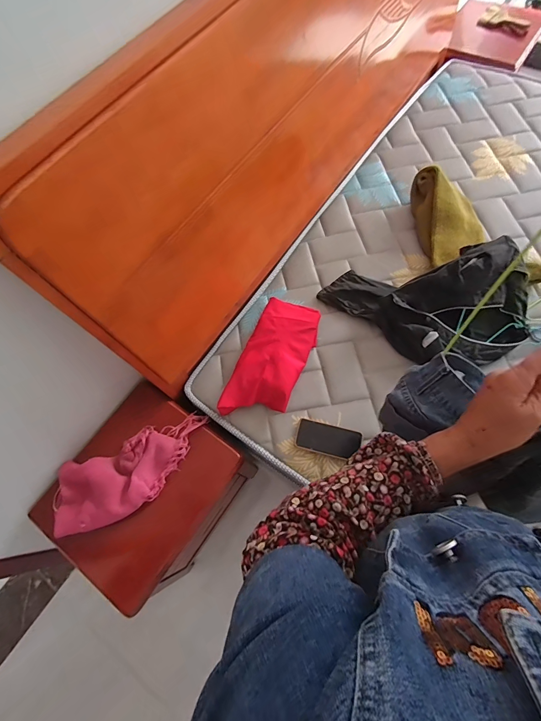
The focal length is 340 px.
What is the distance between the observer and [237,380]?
891 mm

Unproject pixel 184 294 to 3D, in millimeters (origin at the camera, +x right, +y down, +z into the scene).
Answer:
(-201, -155, 793)

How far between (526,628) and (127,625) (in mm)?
1570

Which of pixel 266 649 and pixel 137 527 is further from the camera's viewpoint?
pixel 137 527

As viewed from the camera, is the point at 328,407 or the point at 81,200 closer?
the point at 81,200

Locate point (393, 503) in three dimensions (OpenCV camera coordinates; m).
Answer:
(0.120, 0.140, 0.334)

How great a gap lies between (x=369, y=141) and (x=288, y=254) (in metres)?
0.550

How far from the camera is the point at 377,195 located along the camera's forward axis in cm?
114.0

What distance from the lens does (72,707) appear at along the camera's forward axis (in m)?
1.108

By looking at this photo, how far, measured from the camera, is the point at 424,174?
1.042 m

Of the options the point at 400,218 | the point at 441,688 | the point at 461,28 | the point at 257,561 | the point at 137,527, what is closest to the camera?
the point at 441,688

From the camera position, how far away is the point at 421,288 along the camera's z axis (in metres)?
0.909

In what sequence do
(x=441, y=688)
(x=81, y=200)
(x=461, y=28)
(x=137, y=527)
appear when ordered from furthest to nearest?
(x=461, y=28) > (x=137, y=527) > (x=81, y=200) > (x=441, y=688)

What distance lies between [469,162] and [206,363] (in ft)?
3.736

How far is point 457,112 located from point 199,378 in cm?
135.7

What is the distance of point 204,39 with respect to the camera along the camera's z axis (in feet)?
1.806

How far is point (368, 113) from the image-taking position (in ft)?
4.162

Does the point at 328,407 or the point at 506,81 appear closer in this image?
the point at 328,407

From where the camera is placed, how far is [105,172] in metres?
0.540

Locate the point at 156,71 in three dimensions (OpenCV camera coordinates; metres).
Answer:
(-0.173, -0.439, 0.516)

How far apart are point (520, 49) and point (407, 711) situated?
2152 millimetres

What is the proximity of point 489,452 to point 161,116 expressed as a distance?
0.667 meters

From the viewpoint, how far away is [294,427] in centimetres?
87.2
